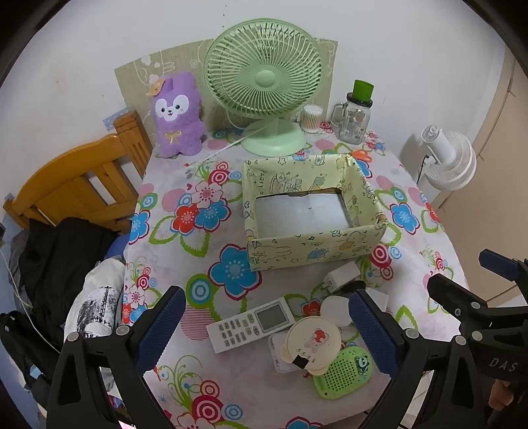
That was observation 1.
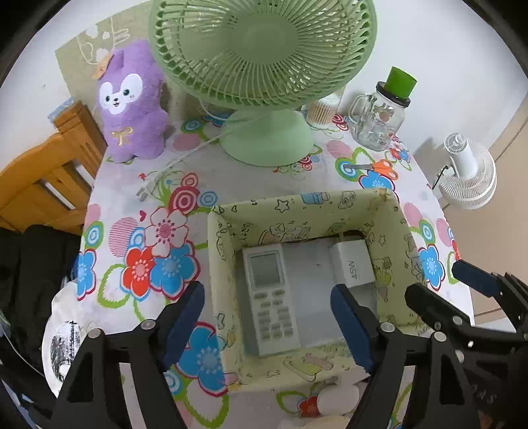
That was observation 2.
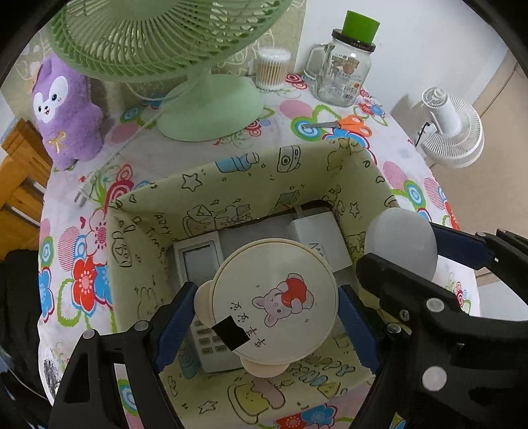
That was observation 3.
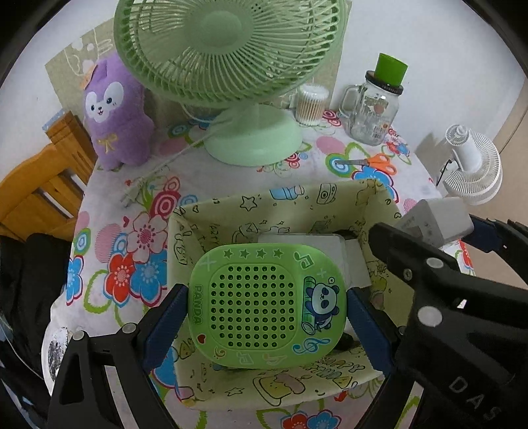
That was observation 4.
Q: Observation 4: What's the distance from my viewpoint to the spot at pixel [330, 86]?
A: The spot at pixel [330, 86] sits about 0.344 metres away.
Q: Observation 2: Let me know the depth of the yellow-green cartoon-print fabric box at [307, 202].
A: About 0.178 metres.
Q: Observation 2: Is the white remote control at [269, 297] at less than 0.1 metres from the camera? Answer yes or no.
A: No.
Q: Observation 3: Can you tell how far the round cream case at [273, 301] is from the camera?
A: Its depth is about 0.105 metres.
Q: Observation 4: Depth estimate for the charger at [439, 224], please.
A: 0.070 metres, roughly.
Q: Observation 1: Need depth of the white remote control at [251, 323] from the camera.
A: Close to 0.257 metres.
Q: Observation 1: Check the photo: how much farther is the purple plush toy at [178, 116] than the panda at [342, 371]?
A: By about 0.168 metres.
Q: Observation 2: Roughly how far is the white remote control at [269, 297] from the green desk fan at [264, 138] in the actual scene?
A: Best guess: 0.247 metres.
